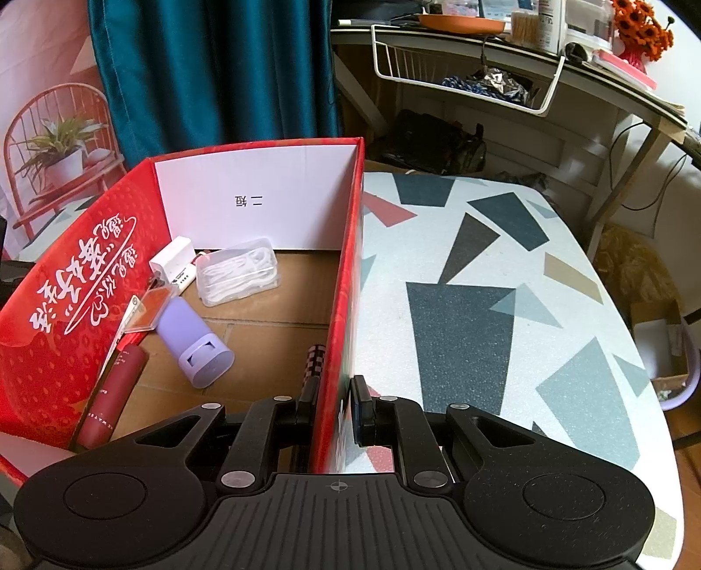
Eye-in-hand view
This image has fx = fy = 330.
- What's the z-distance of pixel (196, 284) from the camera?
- approx. 302 mm
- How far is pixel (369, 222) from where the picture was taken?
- approx. 398 mm
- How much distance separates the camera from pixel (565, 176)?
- approx. 815 mm
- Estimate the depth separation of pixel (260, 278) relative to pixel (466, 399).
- approx. 71 mm
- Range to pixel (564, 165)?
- approx. 793 mm
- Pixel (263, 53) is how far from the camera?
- approx. 404 mm
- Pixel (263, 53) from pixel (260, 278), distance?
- approx. 402 mm
